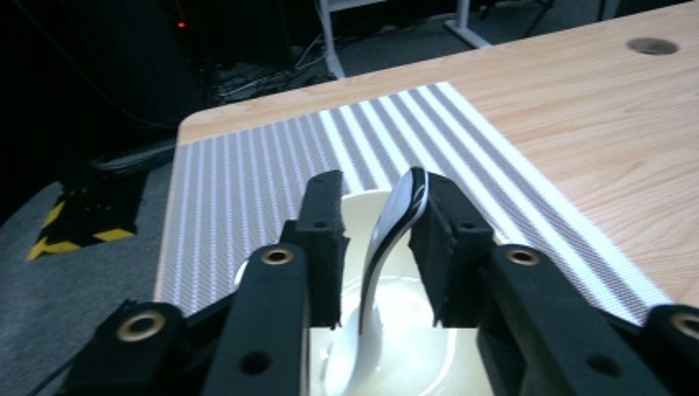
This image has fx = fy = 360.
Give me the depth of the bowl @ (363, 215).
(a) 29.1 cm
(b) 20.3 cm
b
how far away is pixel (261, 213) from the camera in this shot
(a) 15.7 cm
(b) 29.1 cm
b
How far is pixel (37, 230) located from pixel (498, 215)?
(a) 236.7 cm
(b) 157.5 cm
b
